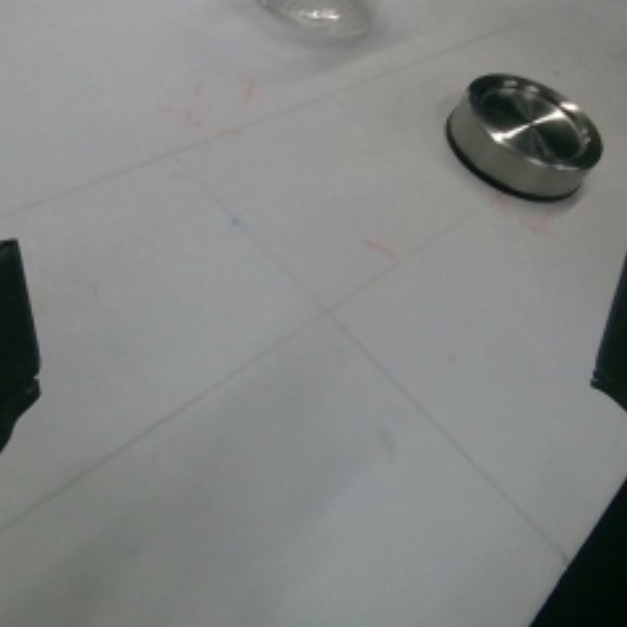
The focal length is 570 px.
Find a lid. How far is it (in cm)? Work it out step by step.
Position in the image: (523, 118)
Edge pixels: (464, 98), (583, 177)
Span in pixels = √((583 - 464)² + (177 - 98)²) = 143 px
Actual span ≈ 6.7 cm
Depth = focal length · actual span / span in pixels = 570 · 6.7 / 143 = 26.7 cm
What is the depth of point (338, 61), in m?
0.299
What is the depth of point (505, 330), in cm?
21.8
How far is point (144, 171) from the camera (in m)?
0.221
